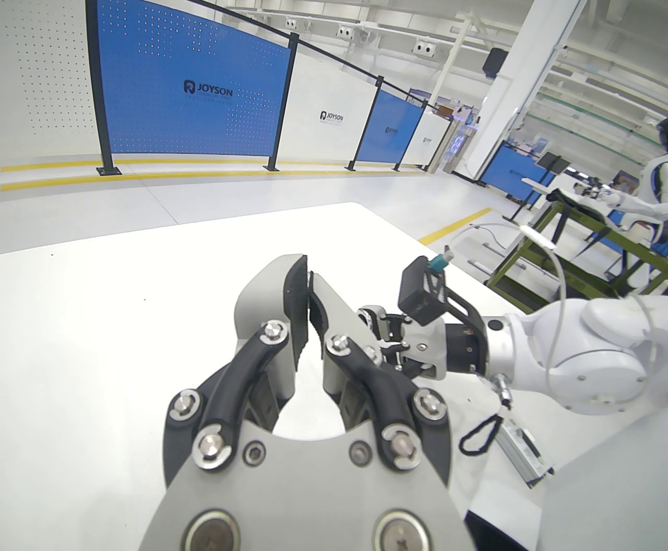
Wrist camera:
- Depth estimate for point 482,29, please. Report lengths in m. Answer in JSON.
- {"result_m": 4.28}
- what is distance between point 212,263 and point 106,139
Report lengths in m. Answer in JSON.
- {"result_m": 1.91}
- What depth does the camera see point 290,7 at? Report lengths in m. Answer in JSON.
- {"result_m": 5.00}
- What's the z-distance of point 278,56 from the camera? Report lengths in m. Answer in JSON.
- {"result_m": 2.02}
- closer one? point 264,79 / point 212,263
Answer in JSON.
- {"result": "point 212,263"}
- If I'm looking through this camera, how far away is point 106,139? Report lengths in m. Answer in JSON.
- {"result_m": 1.57}
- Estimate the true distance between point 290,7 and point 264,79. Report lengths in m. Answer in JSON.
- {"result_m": 5.11}
